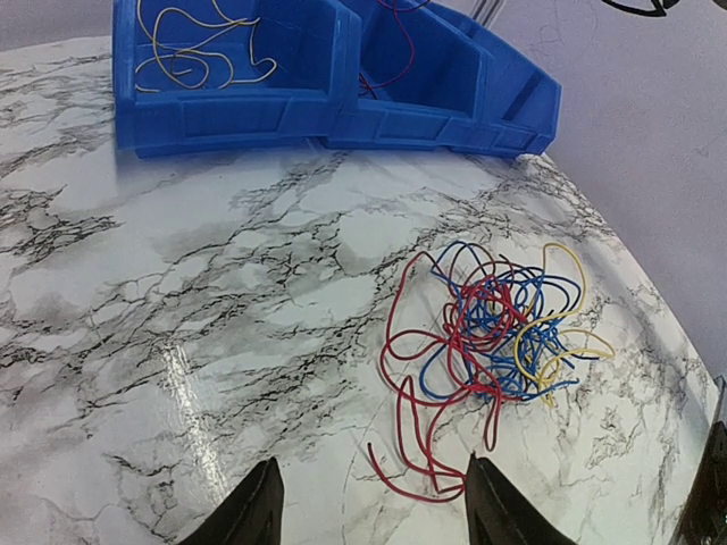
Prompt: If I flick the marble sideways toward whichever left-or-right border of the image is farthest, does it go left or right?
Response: Right

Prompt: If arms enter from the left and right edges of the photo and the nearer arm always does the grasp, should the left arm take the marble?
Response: Yes

